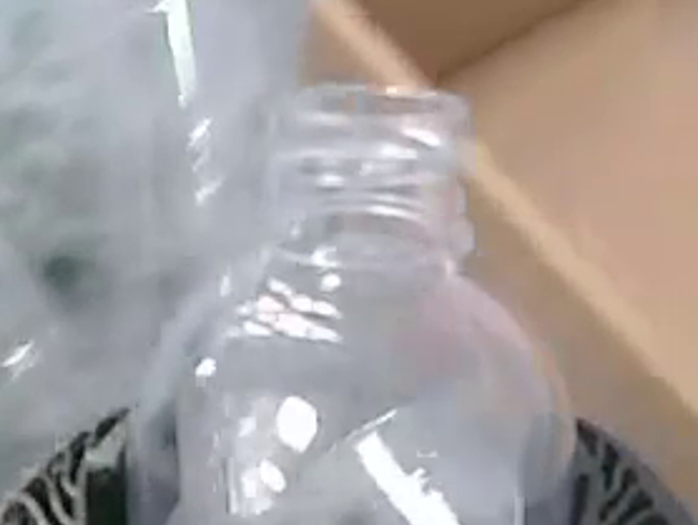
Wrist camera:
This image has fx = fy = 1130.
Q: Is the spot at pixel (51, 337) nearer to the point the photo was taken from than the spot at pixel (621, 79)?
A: yes
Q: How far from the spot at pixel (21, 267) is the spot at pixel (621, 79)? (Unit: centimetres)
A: 17.3
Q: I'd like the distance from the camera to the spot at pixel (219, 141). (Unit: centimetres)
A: 29.0
